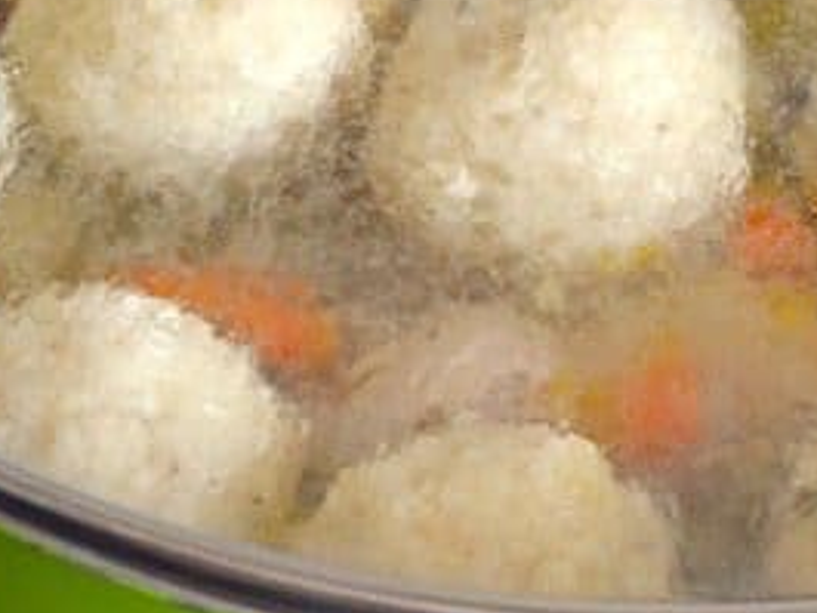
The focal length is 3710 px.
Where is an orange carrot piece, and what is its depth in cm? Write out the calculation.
Position in the image: (251, 309)
Endpoints: (127, 269), (337, 346)
Size in pixels = sqrt((337 - 127)**2 + (346 - 269)**2) = 224 px
Actual size ~ 2.7 cm
Distance = focal length * actual size / size in pixels = 3710 * 2.7 / 224 = 44.7 cm
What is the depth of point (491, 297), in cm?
44.8
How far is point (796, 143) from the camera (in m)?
0.455
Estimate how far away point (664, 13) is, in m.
0.455
